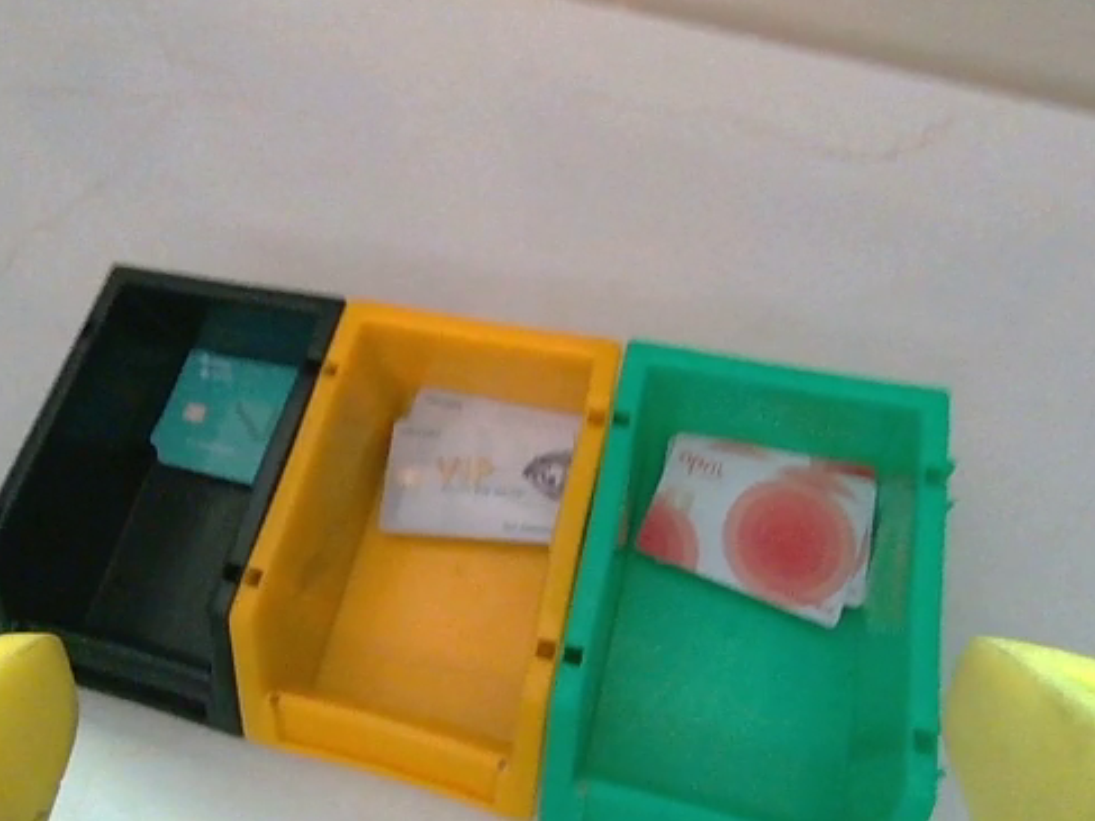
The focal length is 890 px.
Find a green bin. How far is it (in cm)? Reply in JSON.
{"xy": [727, 817], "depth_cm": 30.0}
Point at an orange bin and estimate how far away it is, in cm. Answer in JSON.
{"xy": [412, 727], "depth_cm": 33.2}
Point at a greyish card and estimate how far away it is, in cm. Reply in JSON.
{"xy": [480, 468], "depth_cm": 40.4}
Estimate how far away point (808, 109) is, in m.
0.484
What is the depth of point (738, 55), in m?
0.508
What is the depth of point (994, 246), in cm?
43.0
